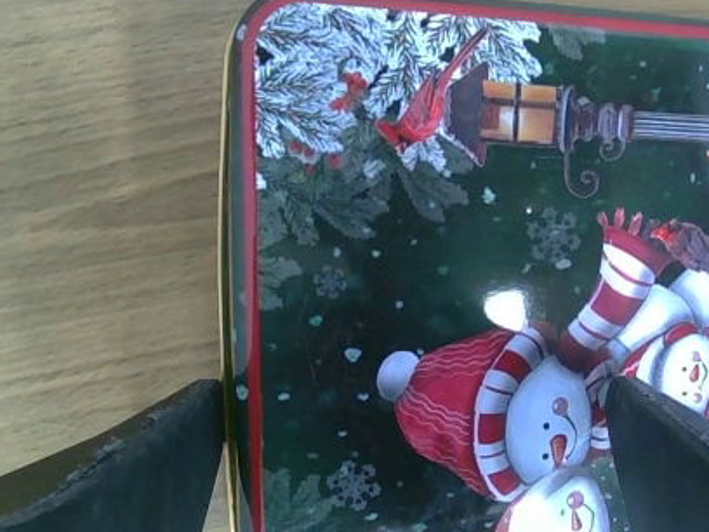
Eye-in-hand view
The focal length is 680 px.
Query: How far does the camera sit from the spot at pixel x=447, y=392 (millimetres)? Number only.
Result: 151
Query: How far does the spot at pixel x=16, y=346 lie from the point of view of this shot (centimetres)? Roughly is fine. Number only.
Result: 19
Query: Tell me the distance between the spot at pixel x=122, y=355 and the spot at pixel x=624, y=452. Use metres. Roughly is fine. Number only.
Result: 0.14
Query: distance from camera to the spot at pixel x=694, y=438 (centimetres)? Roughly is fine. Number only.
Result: 10
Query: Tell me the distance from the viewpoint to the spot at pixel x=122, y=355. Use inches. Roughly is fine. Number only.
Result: 8
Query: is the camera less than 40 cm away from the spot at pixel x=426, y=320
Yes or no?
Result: Yes
